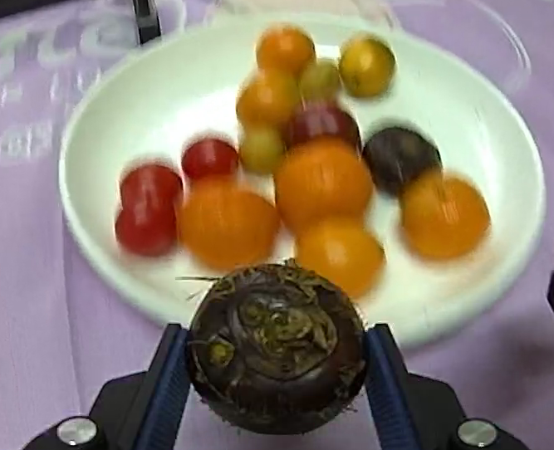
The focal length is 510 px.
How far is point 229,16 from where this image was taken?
1.280 feet

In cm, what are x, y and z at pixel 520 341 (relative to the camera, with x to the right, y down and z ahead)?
(11.2, 5.4, 21.3)

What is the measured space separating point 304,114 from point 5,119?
20.1cm

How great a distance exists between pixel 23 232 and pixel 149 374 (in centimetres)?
18.4

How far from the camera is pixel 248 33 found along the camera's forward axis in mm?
333

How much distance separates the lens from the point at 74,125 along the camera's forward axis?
25.6 centimetres

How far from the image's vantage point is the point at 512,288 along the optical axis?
0.23 metres

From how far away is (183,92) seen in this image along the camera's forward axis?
12.21 inches

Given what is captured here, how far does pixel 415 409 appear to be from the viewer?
0.288 ft

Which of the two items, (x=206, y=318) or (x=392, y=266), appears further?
(x=392, y=266)

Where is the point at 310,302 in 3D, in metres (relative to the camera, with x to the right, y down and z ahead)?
(0.007, 0.017, 0.112)

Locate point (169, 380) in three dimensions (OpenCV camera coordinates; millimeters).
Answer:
(-22, 32, 99)

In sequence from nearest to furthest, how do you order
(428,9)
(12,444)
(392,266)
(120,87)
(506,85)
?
(12,444) → (392,266) → (120,87) → (506,85) → (428,9)

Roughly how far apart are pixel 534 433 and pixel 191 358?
15.7cm

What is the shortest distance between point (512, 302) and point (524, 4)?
12.64 inches

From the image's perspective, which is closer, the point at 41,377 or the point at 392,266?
the point at 41,377

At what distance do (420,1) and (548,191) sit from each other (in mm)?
215

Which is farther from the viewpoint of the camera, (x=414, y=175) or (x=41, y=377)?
(x=414, y=175)

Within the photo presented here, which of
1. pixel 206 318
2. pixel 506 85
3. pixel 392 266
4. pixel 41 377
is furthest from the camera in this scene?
pixel 506 85

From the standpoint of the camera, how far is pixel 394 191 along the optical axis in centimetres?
24.9

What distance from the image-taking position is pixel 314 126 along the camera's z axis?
25.1cm

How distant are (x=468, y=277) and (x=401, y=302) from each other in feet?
0.11

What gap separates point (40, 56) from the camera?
35.3 cm
